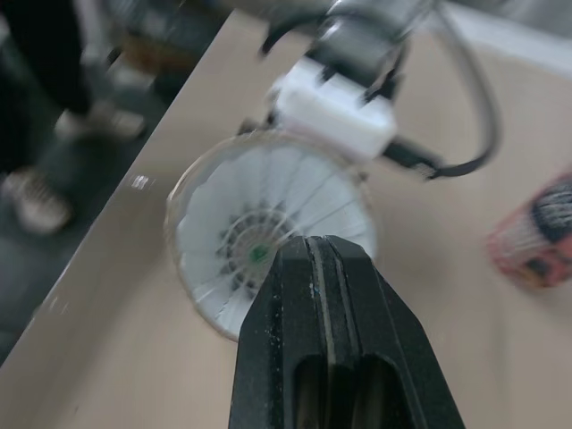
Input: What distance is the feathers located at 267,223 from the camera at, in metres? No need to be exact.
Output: 0.14 metres
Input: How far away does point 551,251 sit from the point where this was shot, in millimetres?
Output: 249 millimetres
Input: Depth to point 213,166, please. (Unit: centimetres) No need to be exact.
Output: 12 centimetres
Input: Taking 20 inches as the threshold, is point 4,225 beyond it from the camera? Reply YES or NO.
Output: YES
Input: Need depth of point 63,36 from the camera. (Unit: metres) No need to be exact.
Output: 0.86 metres
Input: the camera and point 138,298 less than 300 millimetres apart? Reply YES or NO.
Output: YES
